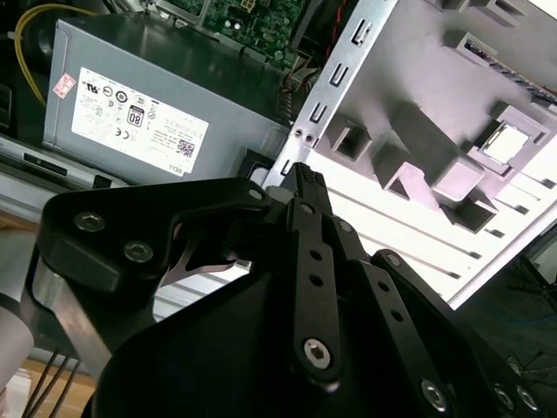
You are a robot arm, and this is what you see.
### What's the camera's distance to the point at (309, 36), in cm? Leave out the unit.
18.1

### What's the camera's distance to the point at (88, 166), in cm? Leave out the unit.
22.5

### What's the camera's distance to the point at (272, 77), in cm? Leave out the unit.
30.3

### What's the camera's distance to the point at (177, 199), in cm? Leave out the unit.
9.6

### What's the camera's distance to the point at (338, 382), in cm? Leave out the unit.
6.1

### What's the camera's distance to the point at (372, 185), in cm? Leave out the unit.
40.2

